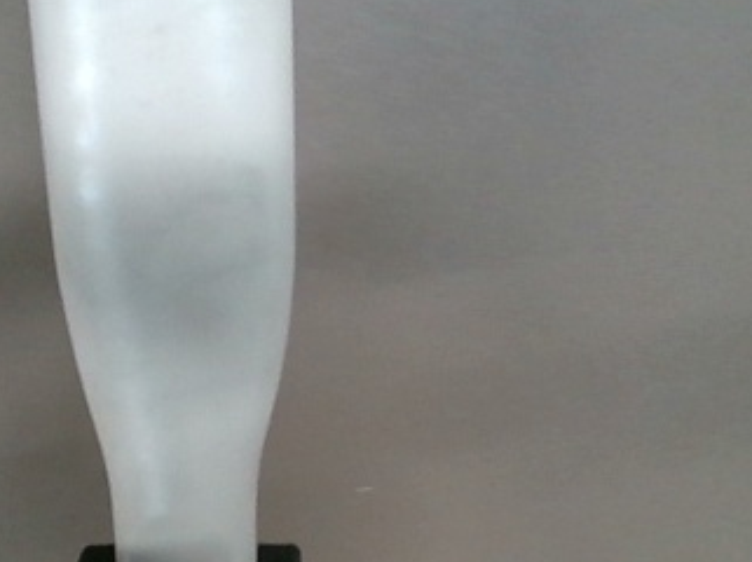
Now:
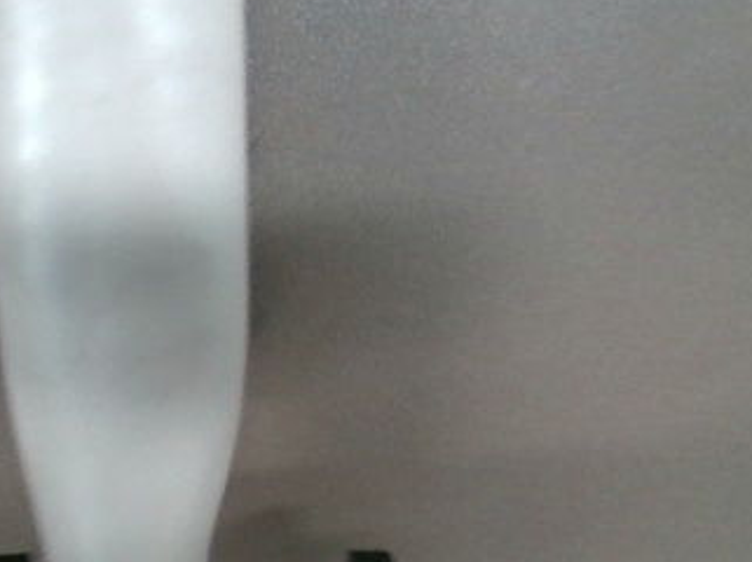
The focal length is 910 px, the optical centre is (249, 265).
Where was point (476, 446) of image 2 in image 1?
[646, 366]
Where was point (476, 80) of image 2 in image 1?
[648, 89]
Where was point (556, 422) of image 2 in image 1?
[707, 345]
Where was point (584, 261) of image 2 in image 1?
[729, 221]
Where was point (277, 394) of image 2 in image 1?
[494, 335]
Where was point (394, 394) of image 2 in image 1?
[584, 330]
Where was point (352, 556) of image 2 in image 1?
on the gripper
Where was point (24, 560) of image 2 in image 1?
on the gripper
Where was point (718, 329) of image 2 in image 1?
out of view
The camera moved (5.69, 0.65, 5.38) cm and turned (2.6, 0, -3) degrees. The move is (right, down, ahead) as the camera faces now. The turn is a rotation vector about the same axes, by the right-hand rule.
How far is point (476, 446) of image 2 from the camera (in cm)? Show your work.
In image 1: (646, 366)
Lens distortion: small
With the camera's turn undone = (646, 366) rotated by (-2.6, 0, 3) degrees = (642, 429)
Shift in x = 642 − 476 = 166 px
Pixels from centre = 642 − 249 = 393 px
Depth = (focal length × move right − pixels from centre × move ahead) ÷ shift = (910 × 5.69 − 393 × 5.38) ÷ 166 = (5177.9 − 2114.34) ÷ 166 = 3063.56 ÷ 166 = 18.5 cm
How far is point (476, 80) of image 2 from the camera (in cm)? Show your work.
In image 1: (648, 89)
Lens distortion: small
With the camera's turn undone = (648, 89) rotated by (-2.6, 0, 3) degrees = (653, 152)
Shift in x = 653 − 476 = 177 px
Pixels from centre = 653 − 249 = 404 px
Depth = (focal length × move right − pixels from centre × move ahead) ÷ shift = (910 × 5.69 − 404 × 5.38) ÷ 177 = (5177.9 − 2173.52) ÷ 177 = 3004.38 ÷ 177 = 17.0 cm
